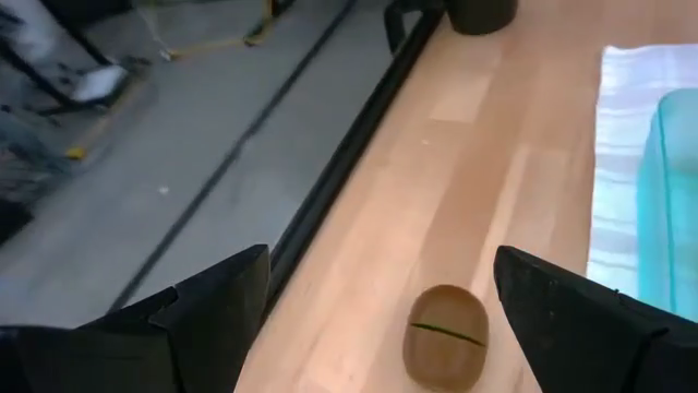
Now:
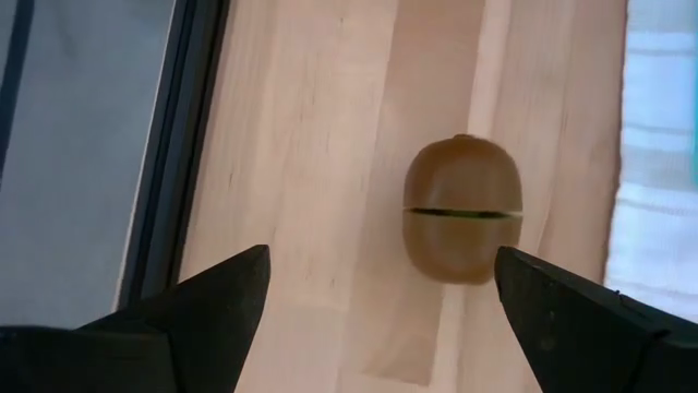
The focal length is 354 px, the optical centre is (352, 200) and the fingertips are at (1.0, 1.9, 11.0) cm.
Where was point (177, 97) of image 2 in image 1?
[292, 235]
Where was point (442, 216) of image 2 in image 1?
[430, 330]
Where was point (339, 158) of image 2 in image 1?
[379, 292]
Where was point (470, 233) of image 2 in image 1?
[446, 346]
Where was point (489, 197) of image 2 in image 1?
[463, 326]
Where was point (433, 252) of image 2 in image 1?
[420, 358]
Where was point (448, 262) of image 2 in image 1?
[430, 368]
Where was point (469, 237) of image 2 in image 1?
[446, 349]
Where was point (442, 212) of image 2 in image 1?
[430, 327]
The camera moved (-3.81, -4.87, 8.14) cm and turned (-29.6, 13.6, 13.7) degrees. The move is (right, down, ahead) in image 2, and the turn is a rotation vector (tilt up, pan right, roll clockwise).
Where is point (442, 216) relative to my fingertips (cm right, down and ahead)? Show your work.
Same point in image 1: (430, 330)
Lens distortion: small
Corrected for the turn = (430, 330) rotated by (29.6, -13.6, -13.7) degrees = (347, 130)
Disparity in x = 347 − 442 = -95 px
Pixels from centre = 347 − 352 = -5 px
Depth = (focal length × move right − pixels from centre × move ahead) ÷ disparity = (354 × (-3.81) − (-5) × 8.14) ÷ (-95) = (-1348.74 − (-40.7)) ÷ (-95) = -1308.04 ÷ (-95) = 13.8 cm
Right of the camera = (x − centre x) × depth ÷ focal length = (442 − 352) × 13.8 ÷ 354 = 3.5 cm
Down from the camera = (y − centre y) × depth ÷ focal length = (216 − 200) × 13.8 ÷ 354 = 0.6 cm
Offset = (right, down, depth) − fingertips = (3.5, 0.6, 13.8) − (1.0, 1.9, 11.0) = (2.5, -1.3, 2.8) cm
If I closed now, would that point be between the fingertips? no
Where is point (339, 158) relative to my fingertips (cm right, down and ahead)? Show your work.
Same point in image 1: (379, 292)
Lens distortion: small
Corrected for the turn = (379, 292) rotated by (29.6, -13.6, -13.7) degrees = (292, 107)
Disparity in y = 107 − 158 = -51 px
Pixels from centre = 107 − 200 = -93 px
Depth = (focal length × move down − pixels from centre × move ahead) ÷ disparity = (354 × (-4.87) − (-93) × 8.14) ÷ (-51) = (-1723.98 − (-757.02)) ÷ (-51) = -966.96 ÷ (-51) = 19.0 cm
Right of the camera = (x − centre x) × depth ÷ focal length = (339 − 352) × 19.0 ÷ 354 = -0.7 cm
Down from the camera = (y − centre y) × depth ÷ focal length = (158 − 200) × 19.0 ÷ 354 = -2.3 cm
Offset = (right, down, depth) − fingertips = (-0.7, -2.3, 19.0) − (1.0, 1.9, 11.0) = (-1.7, -4.2, 8.0) cm
If I closed now, would that point be between the fingertips? no
